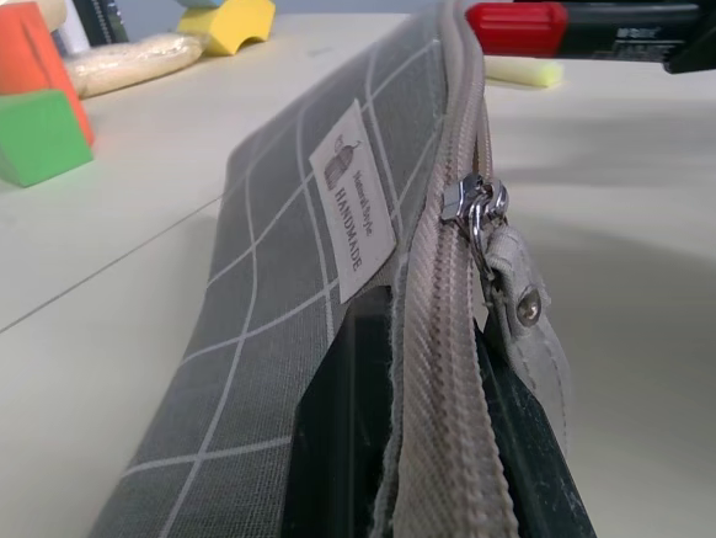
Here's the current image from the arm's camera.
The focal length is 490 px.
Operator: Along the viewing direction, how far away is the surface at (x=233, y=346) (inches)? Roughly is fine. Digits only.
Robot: 6
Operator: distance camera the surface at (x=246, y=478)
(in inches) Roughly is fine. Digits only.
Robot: 4
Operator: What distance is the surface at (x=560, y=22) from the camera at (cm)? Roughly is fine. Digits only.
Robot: 16
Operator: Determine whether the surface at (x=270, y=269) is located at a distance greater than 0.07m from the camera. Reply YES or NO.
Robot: YES
